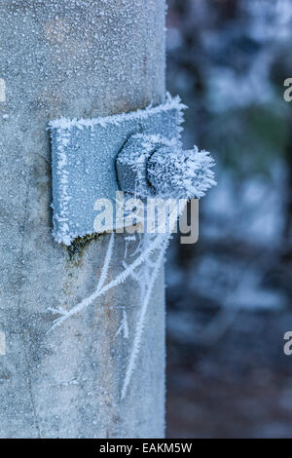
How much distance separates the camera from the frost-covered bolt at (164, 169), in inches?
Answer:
roughly 20.2 in
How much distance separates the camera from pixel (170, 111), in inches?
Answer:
roughly 23.1 in
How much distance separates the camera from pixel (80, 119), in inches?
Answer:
roughly 20.1 in
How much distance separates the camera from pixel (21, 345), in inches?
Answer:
roughly 20.6 in
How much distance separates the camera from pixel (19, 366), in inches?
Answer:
roughly 20.7 in
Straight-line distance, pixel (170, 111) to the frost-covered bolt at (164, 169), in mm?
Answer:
roughly 85 mm
